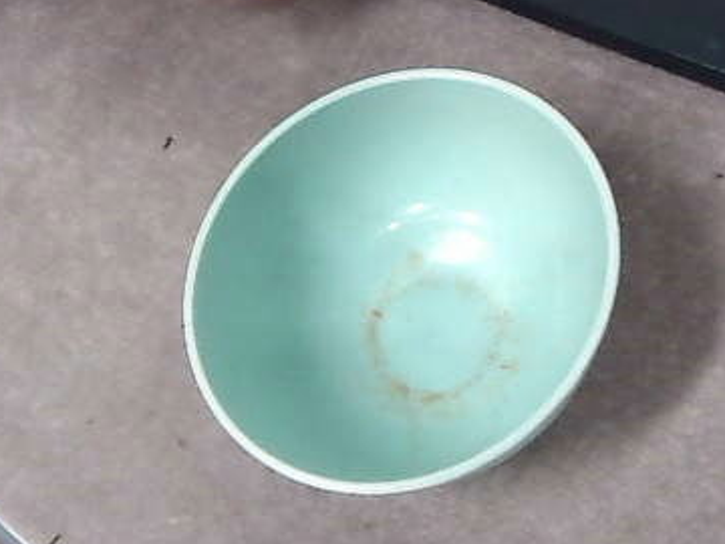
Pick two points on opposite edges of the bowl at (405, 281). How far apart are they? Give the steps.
True size ≈ 11.7 cm
Edges: (184, 282), (617, 282)
Size in pixels = 617 − 184 = 433 px
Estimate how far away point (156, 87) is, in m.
0.360
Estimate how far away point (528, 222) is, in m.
0.260
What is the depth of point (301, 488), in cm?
29.5
